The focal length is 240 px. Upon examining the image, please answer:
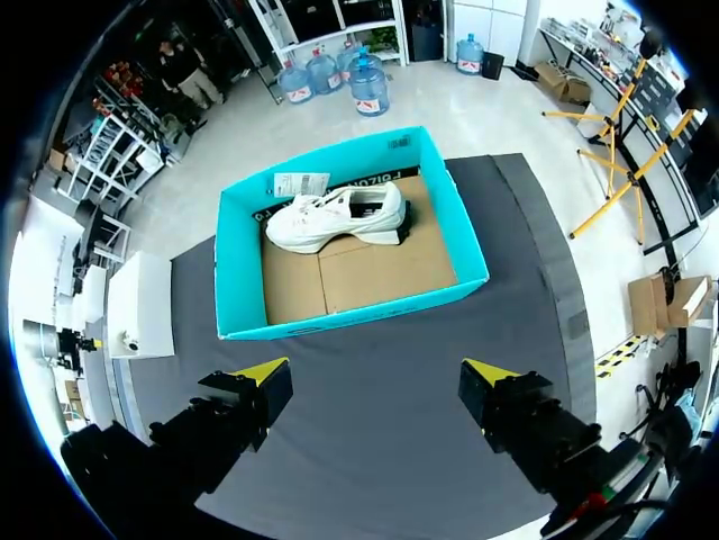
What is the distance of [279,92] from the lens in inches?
71.53

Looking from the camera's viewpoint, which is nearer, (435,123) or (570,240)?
(570,240)

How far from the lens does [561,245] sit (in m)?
0.407

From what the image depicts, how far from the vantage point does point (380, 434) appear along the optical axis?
380 mm

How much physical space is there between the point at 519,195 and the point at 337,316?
1.543ft

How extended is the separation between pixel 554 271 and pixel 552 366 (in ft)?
0.649

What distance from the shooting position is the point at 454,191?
304 mm

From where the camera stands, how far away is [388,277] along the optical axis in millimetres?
440

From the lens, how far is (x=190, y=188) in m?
1.739

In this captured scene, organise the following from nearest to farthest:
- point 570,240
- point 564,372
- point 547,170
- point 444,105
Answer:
point 564,372, point 570,240, point 547,170, point 444,105

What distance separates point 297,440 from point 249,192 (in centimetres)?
52.6

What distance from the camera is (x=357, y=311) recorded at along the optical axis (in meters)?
0.281

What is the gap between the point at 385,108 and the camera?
1509mm

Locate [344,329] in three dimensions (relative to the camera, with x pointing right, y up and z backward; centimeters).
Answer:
(-6.1, -9.8, -43.6)

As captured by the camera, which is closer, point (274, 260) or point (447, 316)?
point (447, 316)

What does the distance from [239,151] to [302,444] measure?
7.548ft

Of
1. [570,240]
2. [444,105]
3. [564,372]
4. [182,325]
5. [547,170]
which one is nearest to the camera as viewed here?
[564,372]

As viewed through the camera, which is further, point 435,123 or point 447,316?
point 435,123

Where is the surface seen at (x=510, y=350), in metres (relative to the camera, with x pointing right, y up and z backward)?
(0.254, -0.139, -0.381)

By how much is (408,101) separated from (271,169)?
179.2 cm

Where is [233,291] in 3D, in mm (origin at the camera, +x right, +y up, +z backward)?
(-254, -27, -363)

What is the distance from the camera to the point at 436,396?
38.3 centimetres

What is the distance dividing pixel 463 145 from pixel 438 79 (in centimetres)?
99.7
